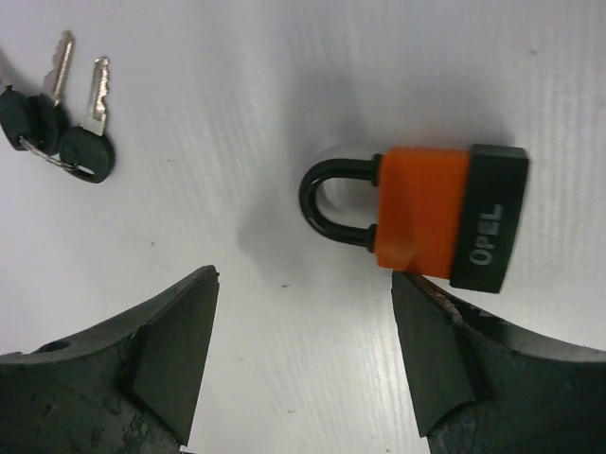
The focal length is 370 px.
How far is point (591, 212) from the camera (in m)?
0.119
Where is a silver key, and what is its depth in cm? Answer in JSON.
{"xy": [93, 122], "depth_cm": 15.3}
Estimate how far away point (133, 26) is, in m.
0.131
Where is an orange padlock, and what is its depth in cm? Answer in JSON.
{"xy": [449, 202], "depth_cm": 10.9}
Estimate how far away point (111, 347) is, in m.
0.073
